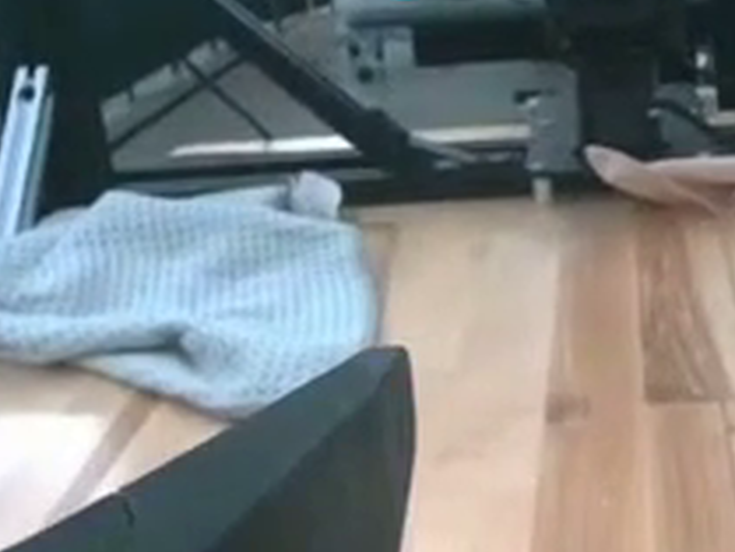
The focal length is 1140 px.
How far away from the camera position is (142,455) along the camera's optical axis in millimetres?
519

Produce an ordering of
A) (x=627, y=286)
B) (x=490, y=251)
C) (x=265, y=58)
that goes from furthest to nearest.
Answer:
(x=265, y=58), (x=490, y=251), (x=627, y=286)

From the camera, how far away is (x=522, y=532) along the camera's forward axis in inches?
16.43

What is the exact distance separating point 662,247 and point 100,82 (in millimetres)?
388

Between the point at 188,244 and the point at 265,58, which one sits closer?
the point at 188,244

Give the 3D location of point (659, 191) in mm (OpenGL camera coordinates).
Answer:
(174, 50, -670)

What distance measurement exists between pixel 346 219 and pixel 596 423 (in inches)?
12.59

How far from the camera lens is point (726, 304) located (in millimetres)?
560

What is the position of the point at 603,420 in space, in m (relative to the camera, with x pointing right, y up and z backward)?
(0.099, -0.061, -0.480)

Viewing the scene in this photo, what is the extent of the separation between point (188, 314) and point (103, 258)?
0.291ft

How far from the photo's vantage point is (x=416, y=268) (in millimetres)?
668

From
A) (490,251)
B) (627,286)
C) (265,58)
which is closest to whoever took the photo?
(627,286)

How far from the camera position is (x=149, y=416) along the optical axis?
0.548 meters

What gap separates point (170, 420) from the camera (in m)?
0.541

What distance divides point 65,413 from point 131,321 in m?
0.062

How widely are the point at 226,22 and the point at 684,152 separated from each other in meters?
0.305

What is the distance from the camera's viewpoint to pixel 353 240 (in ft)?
2.244

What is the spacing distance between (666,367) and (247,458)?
0.451 meters

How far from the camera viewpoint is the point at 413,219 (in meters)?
0.747

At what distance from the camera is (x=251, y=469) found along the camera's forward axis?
0.273 ft

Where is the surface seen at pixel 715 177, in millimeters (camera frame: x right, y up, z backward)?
(207, 58, -662)

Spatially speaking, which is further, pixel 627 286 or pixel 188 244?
pixel 188 244

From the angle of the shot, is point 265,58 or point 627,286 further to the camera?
point 265,58
